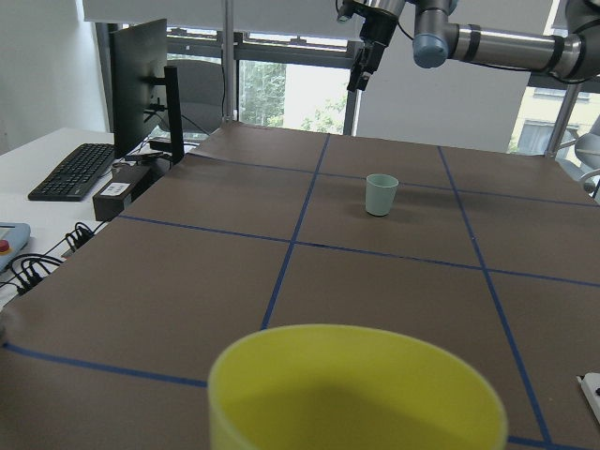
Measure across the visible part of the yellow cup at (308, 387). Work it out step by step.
Actual size: about 8.8 cm
Opposite edges: (208, 387), (490, 387)
Size in the image = 490 - 208 = 282 px
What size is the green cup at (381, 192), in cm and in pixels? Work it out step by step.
Actual size: about 10.8 cm
Opposite edges: (379, 216), (383, 174)
Size in the image = sqrt((383 - 379)^2 + (216 - 174)^2) = 42 px
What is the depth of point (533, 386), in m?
0.627
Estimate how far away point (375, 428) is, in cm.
16.0
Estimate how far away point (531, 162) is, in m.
1.482
